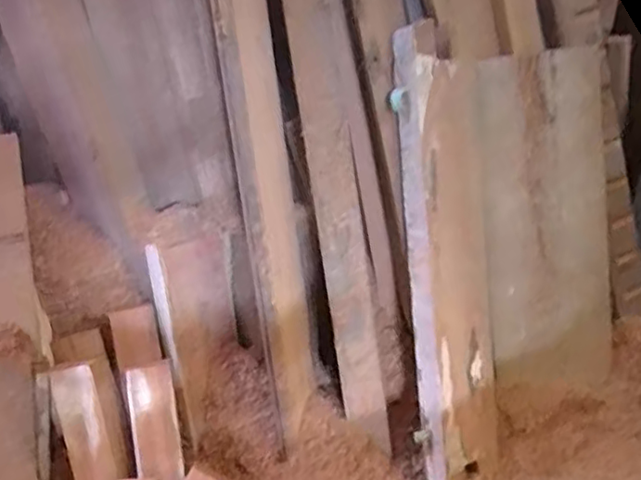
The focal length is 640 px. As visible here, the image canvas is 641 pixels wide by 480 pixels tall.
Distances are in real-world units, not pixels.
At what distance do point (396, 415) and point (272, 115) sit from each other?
59.2 cm

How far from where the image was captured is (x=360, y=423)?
1139mm

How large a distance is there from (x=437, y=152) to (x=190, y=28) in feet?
1.415

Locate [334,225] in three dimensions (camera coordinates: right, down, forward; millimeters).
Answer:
(23, -24, 1046)

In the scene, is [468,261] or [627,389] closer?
[468,261]

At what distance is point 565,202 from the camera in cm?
119.2

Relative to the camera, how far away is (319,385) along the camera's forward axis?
1187 mm

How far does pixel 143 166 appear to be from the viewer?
42.86 inches

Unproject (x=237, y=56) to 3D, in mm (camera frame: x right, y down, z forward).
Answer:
(-119, -262, 906)

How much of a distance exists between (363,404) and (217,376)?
260mm

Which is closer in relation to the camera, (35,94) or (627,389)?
(35,94)

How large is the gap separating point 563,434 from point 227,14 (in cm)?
96.4

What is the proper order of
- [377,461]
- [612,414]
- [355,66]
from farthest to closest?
1. [612,414]
2. [377,461]
3. [355,66]

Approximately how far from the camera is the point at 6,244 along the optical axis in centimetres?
91.5

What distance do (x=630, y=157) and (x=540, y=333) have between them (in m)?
0.587

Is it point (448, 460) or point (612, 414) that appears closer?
point (448, 460)

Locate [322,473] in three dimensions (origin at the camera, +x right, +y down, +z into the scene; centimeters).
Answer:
(0.3, 40.0, 109.5)

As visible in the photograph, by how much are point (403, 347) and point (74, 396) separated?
0.573 metres

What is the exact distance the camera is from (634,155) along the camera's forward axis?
153.6 cm

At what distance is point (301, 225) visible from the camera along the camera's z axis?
1.143 metres

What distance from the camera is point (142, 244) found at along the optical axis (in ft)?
3.358

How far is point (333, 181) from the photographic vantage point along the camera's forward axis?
3.369 feet

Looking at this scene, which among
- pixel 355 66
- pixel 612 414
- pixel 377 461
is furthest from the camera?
pixel 612 414
